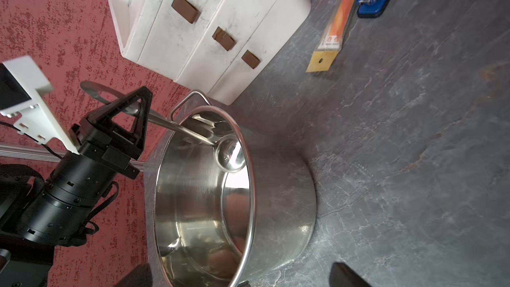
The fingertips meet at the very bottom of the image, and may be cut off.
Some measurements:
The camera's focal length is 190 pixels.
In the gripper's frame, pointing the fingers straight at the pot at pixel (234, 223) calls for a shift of 1 cm to the left and 20 cm down.
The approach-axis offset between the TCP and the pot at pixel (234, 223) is 26 cm.
